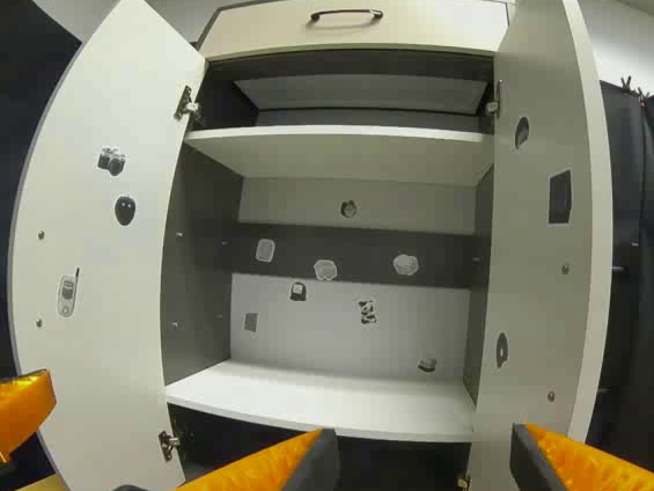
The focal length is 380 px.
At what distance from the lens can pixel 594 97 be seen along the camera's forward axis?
0.608 ft

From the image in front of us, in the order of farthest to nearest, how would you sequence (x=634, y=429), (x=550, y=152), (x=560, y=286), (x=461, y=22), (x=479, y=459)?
(x=634, y=429), (x=461, y=22), (x=479, y=459), (x=550, y=152), (x=560, y=286)

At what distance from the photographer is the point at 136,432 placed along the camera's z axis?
41.3 cm

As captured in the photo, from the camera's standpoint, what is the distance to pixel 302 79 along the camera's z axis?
0.636m

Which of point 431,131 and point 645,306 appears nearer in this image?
point 431,131

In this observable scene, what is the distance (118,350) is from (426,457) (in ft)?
1.949

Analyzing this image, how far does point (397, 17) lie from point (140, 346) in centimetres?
67.8

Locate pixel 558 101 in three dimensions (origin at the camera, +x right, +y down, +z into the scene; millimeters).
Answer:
(173, -135, 231)

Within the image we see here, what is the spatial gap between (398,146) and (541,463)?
0.511 meters

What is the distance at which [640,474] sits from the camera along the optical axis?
2.37 inches

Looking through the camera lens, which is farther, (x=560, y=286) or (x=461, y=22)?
(x=461, y=22)

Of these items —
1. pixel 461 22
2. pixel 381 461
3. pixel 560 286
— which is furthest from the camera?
pixel 381 461

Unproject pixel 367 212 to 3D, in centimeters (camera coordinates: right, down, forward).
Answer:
(8.2, -7.7, 76.2)

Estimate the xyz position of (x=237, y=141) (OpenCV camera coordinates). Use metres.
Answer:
(-0.151, -0.188, 0.575)

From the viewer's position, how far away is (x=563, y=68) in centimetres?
21.8

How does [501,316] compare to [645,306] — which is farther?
[645,306]

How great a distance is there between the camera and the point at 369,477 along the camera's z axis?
1.781 ft

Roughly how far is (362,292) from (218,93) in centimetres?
52.5

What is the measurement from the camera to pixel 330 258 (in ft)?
2.506

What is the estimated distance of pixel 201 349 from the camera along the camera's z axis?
2.155ft

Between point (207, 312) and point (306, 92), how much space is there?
518mm

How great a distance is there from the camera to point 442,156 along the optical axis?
555 millimetres

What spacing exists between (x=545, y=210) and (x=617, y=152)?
1105mm
